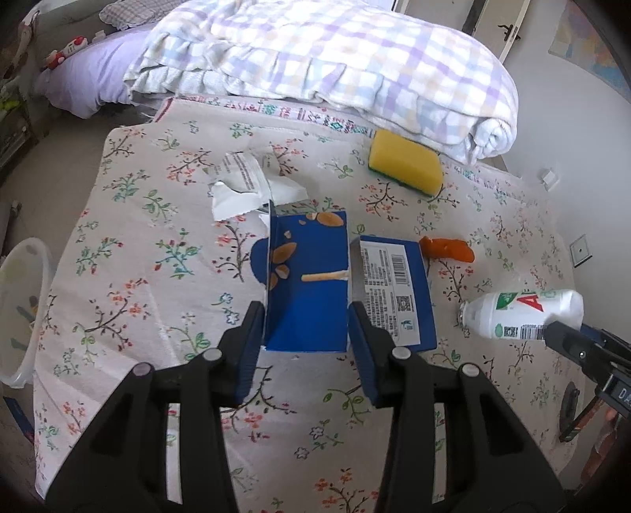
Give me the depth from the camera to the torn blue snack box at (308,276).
About 14.4 centimeters
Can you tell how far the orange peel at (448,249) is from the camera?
About 20.2 centimeters
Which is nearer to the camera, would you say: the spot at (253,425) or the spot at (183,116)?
The spot at (253,425)
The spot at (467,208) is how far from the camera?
About 25.6 centimeters
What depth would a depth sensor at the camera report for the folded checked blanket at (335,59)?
About 22.8 centimeters
